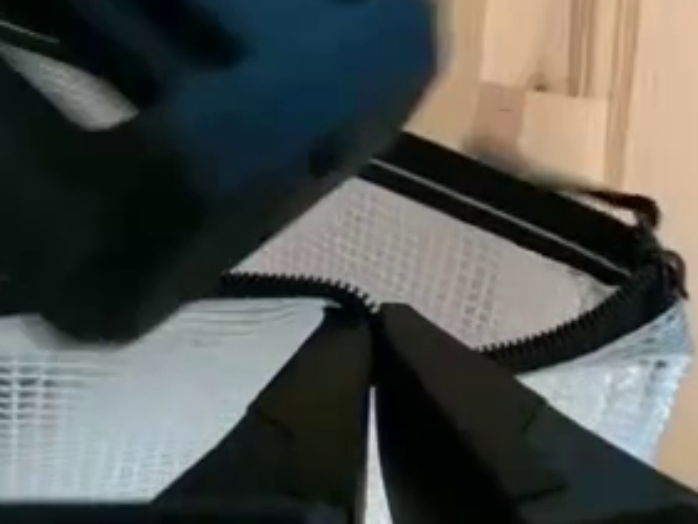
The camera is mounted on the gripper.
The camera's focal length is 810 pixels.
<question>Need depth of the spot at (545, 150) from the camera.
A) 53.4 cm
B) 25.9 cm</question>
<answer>B) 25.9 cm</answer>
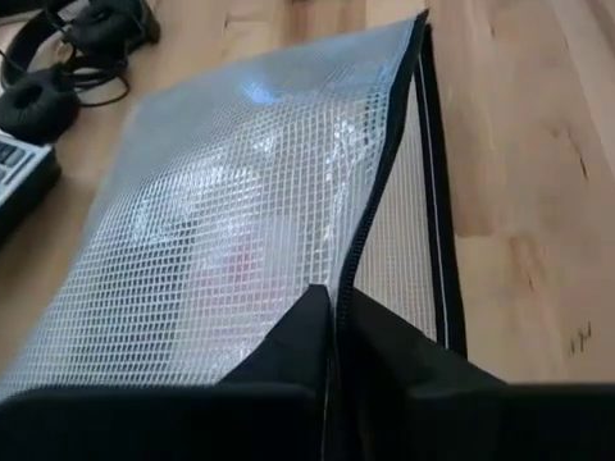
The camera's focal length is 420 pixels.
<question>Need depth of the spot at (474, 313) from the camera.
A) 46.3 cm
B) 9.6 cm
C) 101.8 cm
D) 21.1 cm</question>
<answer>D) 21.1 cm</answer>
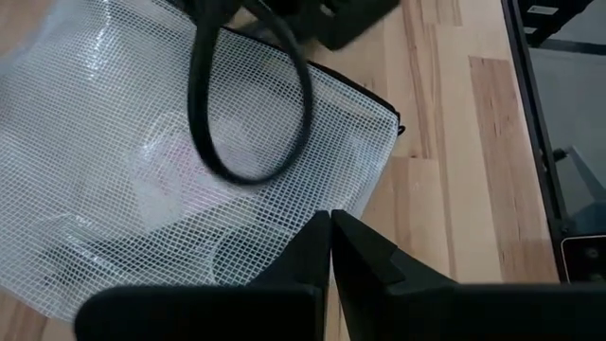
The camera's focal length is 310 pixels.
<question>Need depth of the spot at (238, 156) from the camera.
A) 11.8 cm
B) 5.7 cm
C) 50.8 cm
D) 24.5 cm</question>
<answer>D) 24.5 cm</answer>
